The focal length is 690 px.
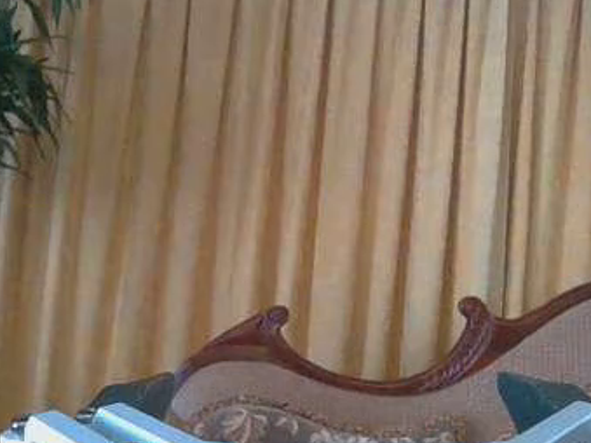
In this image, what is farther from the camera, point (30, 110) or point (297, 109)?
point (297, 109)

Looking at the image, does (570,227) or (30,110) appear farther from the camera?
(570,227)

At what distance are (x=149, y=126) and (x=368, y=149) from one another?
0.815 m

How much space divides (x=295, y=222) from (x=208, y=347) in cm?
70.1

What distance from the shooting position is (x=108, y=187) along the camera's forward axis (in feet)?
8.343

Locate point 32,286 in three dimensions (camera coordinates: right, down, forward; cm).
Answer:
(-96.0, 23.9, 251.4)

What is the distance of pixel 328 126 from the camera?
254.3 centimetres

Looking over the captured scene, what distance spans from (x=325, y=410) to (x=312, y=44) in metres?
1.361

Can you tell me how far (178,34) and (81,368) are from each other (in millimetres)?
1287

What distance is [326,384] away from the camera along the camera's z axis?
1.936m

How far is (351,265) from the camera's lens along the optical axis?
2503mm

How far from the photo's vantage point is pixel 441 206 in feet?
8.184

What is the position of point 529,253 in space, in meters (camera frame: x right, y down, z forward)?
(0.864, 0.119, 2.530)

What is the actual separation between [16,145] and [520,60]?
1.897m

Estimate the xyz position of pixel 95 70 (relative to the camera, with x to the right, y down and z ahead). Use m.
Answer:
(-0.742, -0.560, 2.558)

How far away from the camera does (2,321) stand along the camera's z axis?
2478mm

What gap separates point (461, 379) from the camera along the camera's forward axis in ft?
6.424

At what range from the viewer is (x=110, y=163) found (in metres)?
2.546

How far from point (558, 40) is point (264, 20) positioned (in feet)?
3.645

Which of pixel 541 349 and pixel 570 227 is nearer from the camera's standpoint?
pixel 541 349

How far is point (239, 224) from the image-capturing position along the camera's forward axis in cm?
252.8
